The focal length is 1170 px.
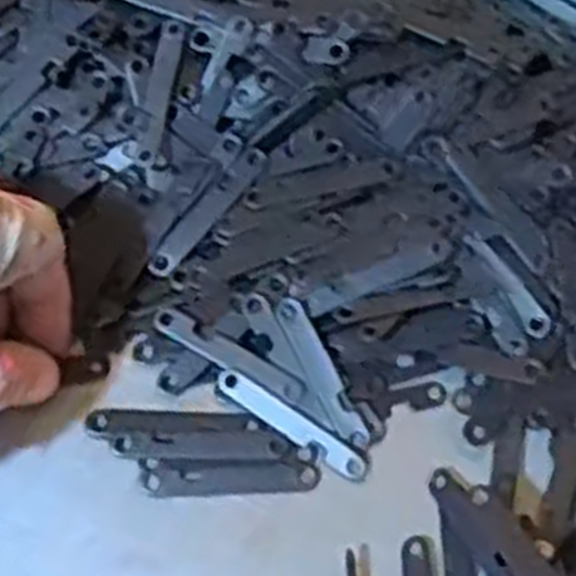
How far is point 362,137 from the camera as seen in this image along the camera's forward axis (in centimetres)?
38.4

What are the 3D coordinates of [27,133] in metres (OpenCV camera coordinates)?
(-0.084, -0.050, 0.381)

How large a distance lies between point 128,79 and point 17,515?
0.477 feet

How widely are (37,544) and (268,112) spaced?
15.3 centimetres

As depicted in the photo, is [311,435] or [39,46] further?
[39,46]

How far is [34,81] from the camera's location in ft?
1.27

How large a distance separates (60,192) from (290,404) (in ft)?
0.33

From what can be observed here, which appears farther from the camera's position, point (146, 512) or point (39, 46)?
point (39, 46)

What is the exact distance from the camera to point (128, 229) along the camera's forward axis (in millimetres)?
374

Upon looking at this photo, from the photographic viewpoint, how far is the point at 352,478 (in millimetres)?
349

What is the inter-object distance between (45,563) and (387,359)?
4.62 inches

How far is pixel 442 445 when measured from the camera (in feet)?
1.16

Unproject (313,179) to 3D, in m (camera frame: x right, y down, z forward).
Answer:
(0.008, -0.036, 0.381)

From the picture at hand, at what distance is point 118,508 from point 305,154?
0.419ft

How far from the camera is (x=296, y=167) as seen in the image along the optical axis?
382 mm

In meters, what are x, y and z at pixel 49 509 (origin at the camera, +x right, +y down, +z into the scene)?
(-0.068, 0.064, 0.341)

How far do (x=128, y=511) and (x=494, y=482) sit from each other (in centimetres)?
10.8

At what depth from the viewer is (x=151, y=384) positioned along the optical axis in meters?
0.36

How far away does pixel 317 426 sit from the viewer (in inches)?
13.93

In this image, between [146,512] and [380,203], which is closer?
[146,512]

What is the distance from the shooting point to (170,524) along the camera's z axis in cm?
34.1
